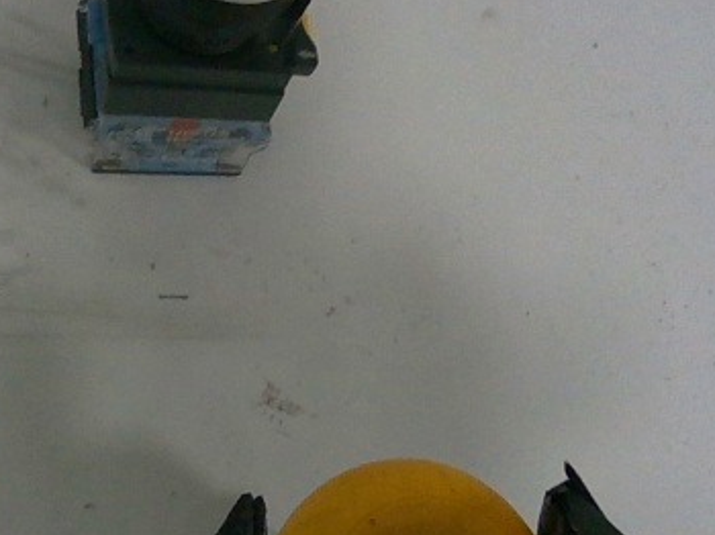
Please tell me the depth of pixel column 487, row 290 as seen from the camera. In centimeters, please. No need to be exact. 20 cm, roughly.
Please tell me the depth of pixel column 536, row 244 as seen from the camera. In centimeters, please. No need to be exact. 21 cm, roughly.
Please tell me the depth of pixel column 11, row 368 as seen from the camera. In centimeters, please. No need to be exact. 15 cm, roughly.
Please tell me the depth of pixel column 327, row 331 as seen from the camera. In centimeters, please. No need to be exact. 18 cm, roughly.
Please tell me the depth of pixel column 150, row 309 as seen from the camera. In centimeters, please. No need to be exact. 16 cm, roughly.
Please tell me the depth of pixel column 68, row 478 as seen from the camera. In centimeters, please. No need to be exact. 15 cm, roughly.
